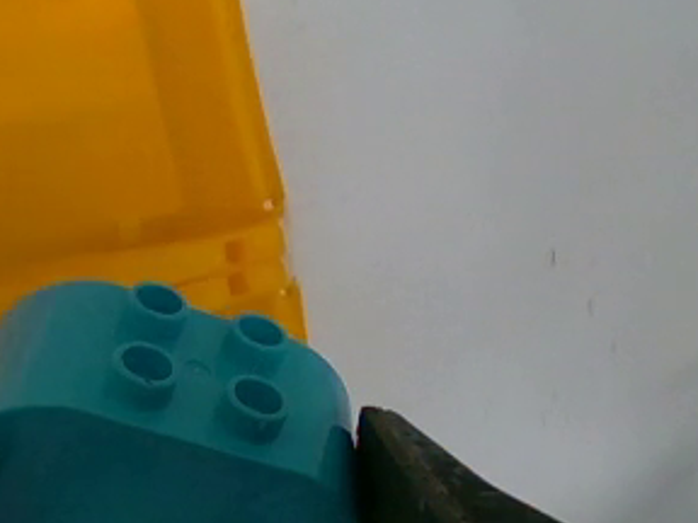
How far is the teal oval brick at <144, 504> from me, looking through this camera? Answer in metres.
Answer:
0.123 metres
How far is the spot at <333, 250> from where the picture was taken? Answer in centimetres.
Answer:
40.0 centimetres
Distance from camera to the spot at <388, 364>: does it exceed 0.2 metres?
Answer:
yes
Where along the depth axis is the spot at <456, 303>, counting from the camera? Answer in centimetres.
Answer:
44.5 centimetres
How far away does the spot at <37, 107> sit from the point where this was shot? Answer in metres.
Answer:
0.316 metres
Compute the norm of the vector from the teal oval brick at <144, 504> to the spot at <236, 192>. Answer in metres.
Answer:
0.209 metres
